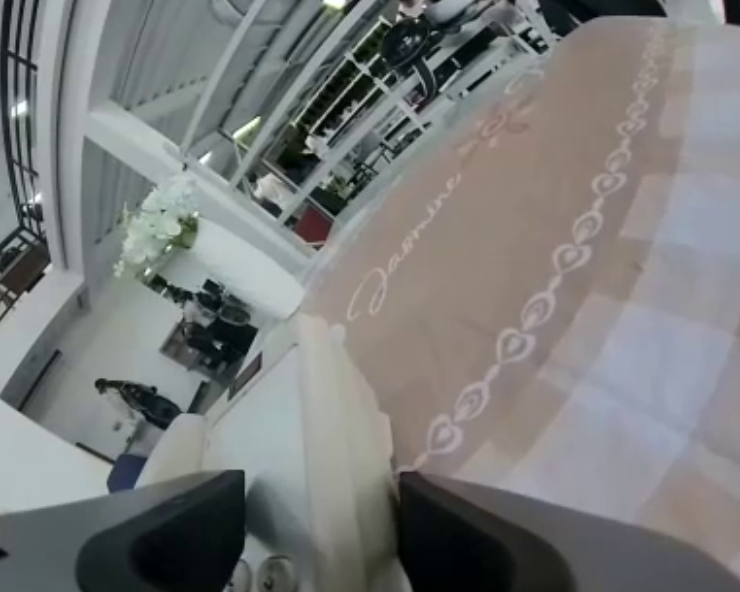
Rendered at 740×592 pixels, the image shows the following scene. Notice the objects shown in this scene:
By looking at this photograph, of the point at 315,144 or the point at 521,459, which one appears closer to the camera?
the point at 521,459

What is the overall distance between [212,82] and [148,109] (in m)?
1.739

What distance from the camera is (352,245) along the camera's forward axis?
37.8 cm

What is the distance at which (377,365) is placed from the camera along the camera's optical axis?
18.7cm

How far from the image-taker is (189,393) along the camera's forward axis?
400.2cm

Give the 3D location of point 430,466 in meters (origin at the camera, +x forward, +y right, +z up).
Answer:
(0.113, 0.028, -0.072)

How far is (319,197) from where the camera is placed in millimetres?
2565

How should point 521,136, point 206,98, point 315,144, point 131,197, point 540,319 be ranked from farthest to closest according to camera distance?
point 315,144 → point 131,197 → point 206,98 → point 521,136 → point 540,319

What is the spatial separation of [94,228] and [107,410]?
2644mm

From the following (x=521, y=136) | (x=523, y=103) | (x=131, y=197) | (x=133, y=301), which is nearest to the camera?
(x=521, y=136)

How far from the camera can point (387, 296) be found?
0.233 m

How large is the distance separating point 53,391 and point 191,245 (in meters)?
4.891

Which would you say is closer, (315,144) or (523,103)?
(523,103)

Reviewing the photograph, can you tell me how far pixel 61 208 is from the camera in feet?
6.101

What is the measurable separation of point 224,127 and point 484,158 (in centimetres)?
252.8

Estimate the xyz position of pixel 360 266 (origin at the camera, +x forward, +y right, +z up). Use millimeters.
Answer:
(314, -10, 31)

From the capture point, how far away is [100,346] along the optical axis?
3.268 meters

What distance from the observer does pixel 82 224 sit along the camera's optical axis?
2024 millimetres

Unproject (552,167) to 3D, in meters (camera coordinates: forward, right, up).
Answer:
(0.171, 0.117, 0.082)

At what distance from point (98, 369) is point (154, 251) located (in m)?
4.826

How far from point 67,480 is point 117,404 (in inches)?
96.41

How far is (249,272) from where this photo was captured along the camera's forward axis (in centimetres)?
37.0

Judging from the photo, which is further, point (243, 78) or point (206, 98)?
point (243, 78)
